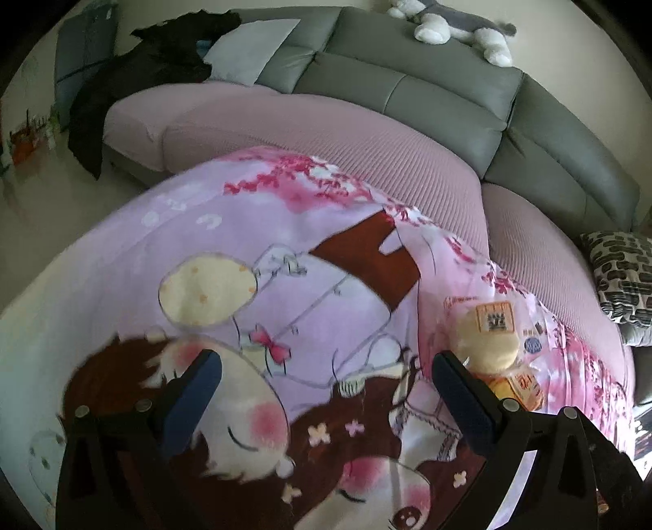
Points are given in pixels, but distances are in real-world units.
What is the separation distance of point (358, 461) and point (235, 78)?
1109 mm

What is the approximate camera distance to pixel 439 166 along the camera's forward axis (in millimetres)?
484

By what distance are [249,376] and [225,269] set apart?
7.5 cm

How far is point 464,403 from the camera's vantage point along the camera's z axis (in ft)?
0.243

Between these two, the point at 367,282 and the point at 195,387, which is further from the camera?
the point at 367,282

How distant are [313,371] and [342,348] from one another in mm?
24

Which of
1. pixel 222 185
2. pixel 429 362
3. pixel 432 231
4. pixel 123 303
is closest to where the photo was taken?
pixel 123 303

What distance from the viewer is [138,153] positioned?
52.7 centimetres

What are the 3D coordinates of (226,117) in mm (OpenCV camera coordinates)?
(-219, -362, 438)

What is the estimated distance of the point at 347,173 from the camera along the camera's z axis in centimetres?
32.0

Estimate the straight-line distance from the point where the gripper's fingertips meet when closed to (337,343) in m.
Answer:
0.024

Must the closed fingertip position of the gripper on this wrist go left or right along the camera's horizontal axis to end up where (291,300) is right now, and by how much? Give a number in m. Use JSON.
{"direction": "left", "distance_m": 0.022}

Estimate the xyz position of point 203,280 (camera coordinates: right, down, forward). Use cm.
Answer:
(-8.1, 0.0, 15.4)

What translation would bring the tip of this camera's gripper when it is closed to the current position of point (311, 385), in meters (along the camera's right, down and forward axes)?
(-0.008, 0.025, 0.004)

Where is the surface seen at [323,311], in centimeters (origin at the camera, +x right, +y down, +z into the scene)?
(-0.1, 2.0, 16.3)

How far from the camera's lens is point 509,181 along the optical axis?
621mm

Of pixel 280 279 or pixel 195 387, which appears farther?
pixel 280 279

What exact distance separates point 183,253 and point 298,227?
9.7cm

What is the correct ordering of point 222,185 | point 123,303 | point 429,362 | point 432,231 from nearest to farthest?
point 123,303 → point 429,362 → point 222,185 → point 432,231

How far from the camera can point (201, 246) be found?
17.0 cm

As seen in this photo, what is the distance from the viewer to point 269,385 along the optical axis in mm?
129

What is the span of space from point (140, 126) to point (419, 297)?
82.4 centimetres

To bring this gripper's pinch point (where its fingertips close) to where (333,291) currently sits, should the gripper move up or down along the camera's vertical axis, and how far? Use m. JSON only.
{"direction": "up", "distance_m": 0.027}

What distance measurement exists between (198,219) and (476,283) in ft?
0.901

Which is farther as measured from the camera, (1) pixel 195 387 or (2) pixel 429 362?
(2) pixel 429 362

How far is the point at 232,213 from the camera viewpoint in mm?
202

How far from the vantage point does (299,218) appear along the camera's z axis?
0.217 meters
